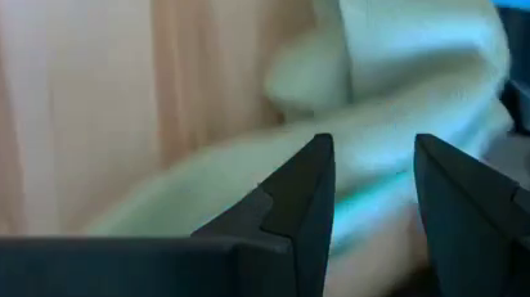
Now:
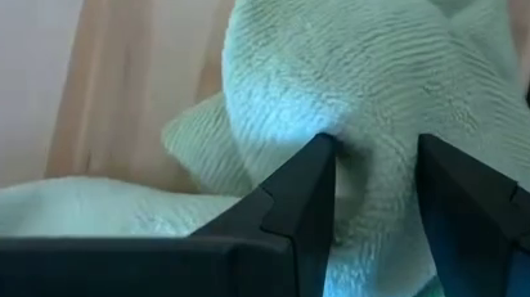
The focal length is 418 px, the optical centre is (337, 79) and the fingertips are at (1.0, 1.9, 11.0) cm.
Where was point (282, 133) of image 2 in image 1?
[415, 41]
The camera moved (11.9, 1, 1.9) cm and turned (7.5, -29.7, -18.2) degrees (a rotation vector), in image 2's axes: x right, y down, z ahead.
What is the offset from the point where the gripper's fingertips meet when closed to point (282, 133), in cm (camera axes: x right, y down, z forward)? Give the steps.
In image 1: (415, 41)
Lens distortion: small
Without the rotation = (415, 41) rotated by (-7.5, 29.7, 18.2) degrees = (689, 169)
Shift in x = 689 − 282 = 407 px
Pixels from centre = 689 − 337 = 352 px
Depth = (focal length × move right − pixels from centre × move ahead) / shift = (418 × 11.9 − 352 × 1.9) / 407 = (4974.2 − 668.8) / 407 = 4305.4 / 407 = 10.6 cm
Right of the camera = (x − centre x) × depth / focal length = (282 − 337) × 10.6 / 418 = -1.4 cm
Down from the camera = (y − centre y) × depth / focal length = (133 − 79) × 10.6 / 418 = 1.4 cm
From the fingertips = (right, down, depth) − fingertips = (-1.4, 1.4, 10.6) − (1.0, 1.9, 11.0) = (-2.4, -0.5, -0.4) cm
Between the fingers? maybe
